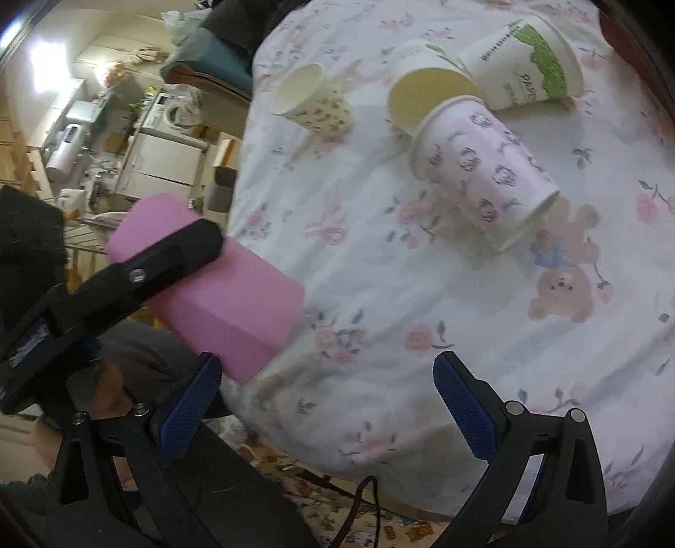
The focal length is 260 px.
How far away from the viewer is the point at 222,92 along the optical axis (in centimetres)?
43.7

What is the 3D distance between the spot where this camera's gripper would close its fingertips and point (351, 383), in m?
0.075

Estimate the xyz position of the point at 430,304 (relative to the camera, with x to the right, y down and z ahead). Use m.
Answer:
(0.069, 0.016, 0.164)

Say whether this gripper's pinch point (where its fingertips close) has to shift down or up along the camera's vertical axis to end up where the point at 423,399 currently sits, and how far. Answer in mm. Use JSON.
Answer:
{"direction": "down", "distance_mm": 41}

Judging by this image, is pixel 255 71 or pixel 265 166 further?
pixel 255 71

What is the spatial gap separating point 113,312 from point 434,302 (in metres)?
0.175

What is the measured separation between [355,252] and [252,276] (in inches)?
4.64

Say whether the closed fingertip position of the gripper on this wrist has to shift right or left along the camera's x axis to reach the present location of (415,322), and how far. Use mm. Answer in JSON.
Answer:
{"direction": "right", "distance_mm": 59}

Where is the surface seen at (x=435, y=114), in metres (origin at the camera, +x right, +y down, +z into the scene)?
(0.057, -0.088, 0.107)

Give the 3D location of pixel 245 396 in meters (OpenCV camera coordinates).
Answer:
(-0.091, 0.129, 0.259)

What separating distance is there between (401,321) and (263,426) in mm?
186

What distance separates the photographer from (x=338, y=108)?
216mm

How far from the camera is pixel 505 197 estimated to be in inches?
3.68

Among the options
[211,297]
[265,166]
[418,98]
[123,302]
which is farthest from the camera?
[265,166]

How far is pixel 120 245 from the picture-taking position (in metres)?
0.085

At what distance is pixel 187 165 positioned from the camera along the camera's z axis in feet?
7.037

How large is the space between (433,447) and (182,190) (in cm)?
265.2

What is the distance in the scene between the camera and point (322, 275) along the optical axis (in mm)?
231

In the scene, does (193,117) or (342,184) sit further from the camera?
(193,117)

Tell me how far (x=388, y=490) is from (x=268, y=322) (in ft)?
0.539

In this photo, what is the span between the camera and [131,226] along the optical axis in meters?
0.090

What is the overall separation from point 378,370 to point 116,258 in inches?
6.90

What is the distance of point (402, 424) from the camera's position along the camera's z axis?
5.89 inches

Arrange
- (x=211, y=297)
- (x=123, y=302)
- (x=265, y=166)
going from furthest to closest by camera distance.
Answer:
(x=265, y=166) > (x=211, y=297) > (x=123, y=302)

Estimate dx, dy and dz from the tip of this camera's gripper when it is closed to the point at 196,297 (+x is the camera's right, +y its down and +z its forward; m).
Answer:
(-0.054, -0.030, -0.034)

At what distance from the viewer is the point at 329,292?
0.729ft

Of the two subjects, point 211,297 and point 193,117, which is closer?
point 211,297
